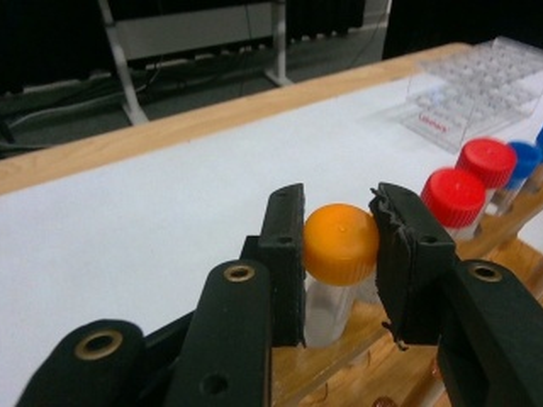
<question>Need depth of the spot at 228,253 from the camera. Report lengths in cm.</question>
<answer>The depth is 27.8 cm.</answer>
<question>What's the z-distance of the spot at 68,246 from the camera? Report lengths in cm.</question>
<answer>Maybe 28.8 cm.</answer>
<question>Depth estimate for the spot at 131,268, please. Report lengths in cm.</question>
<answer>The depth is 27.0 cm.</answer>
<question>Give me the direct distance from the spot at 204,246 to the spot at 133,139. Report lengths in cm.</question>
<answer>It comes to 21.6 cm.</answer>
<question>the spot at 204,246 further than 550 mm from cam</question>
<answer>no</answer>
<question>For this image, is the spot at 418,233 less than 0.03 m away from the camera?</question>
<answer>no</answer>
